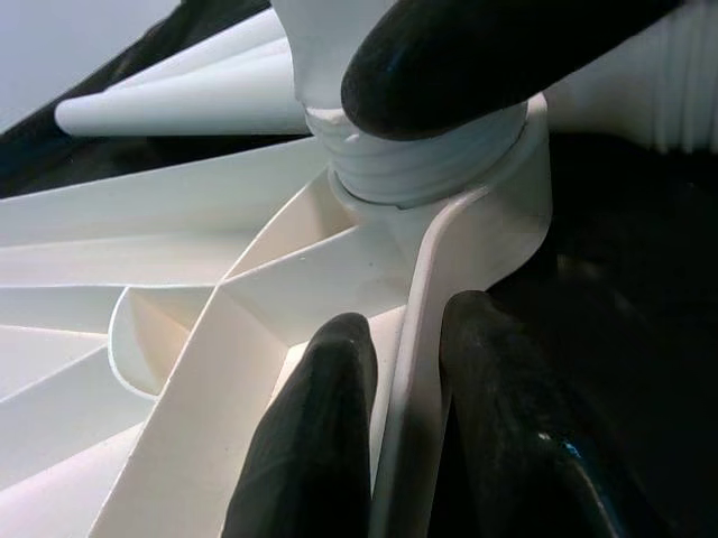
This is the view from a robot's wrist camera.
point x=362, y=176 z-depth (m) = 0.117
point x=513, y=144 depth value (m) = 0.115
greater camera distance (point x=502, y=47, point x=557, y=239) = point x=557, y=239
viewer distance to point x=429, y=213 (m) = 0.118
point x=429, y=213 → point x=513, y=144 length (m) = 0.027
